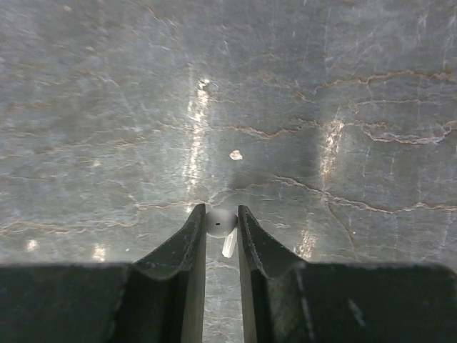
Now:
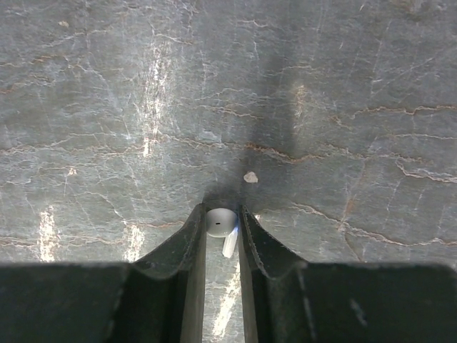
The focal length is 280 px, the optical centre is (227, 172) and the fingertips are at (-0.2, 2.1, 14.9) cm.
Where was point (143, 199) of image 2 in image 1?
[151, 183]
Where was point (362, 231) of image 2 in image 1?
[344, 200]
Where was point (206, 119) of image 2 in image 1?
[194, 108]
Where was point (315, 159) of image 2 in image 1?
[288, 133]
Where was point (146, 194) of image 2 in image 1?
[152, 178]
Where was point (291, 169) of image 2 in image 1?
[269, 144]
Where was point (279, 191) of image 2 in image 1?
[262, 166]
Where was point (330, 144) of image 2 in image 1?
[299, 118]
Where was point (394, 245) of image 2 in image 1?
[378, 213]
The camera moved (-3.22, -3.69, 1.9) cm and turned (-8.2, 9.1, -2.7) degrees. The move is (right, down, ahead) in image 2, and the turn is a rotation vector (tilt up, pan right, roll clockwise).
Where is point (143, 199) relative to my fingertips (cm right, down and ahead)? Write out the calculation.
In image 1: (151, 183)
Lens distortion: small
With the camera's turn undone = (151, 183) rotated by (8.2, -9.1, 2.7) degrees = (101, 137)
Disparity in y = 137 - 199 = -62 px
Pixels from centre = 137 - 172 = -35 px
Depth = (focal length * move down - pixels from centre * move ahead) / disparity = (280 * (-3.69) - (-35) * 1.9) / (-62) = (-1033.2 - (-66.5)) / (-62) = -966.7 / (-62) = 15.6 cm
Right of the camera = (x - centre x) * depth / focal length = (143 - 227) * 15.6 / 280 = -4.7 cm
Down from the camera = (y - centre y) * depth / focal length = (199 - 172) * 15.6 / 280 = 1.5 cm
Offset = (right, down, depth) - fingertips = (-4.7, 1.5, 15.6) - (-0.2, 2.1, 14.9) = (-4.5, -0.6, 0.7) cm
Would closing now pinch that exact spot? maybe
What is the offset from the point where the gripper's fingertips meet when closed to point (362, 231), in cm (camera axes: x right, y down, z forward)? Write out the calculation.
In image 1: (344, 200)
Lens distortion: small
With the camera's turn undone = (344, 200) rotated by (8.2, -9.1, 2.7) degrees = (294, 164)
Disparity in x = 294 - 362 = -68 px
Pixels from centre = 294 - 227 = 67 px
Depth = (focal length * move right - pixels from centre * move ahead) / disparity = (280 * (-3.22) - 67 * 1.9) / (-68) = (-901.6 - 127.3) / (-68) = -1028.9 / (-68) = 15.1 cm
Right of the camera: about 7.4 cm
Down from the camera: about 3.3 cm
Offset = (right, down, depth) - fingertips = (7.4, 3.3, 15.1) - (-0.2, 2.1, 14.9) = (7.6, 1.2, 0.2) cm
Would closing now pinch that exact spot? no
